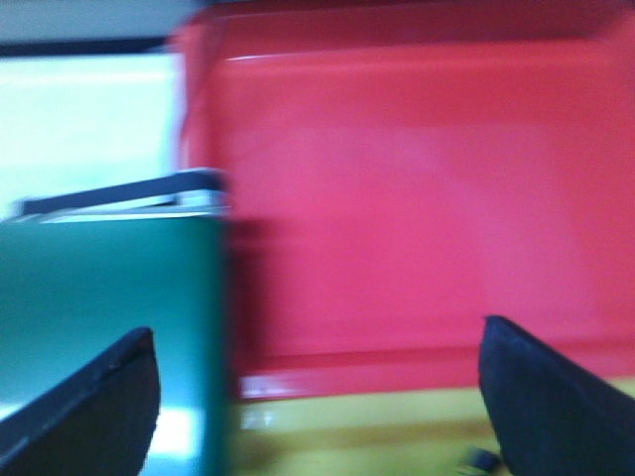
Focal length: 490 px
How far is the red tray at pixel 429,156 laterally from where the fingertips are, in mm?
I'd say 72 mm to the right.
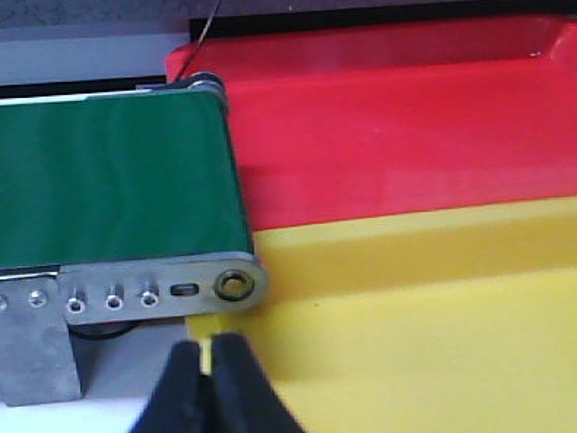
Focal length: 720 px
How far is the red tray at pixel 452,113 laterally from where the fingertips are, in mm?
I'd say 172 mm to the right.
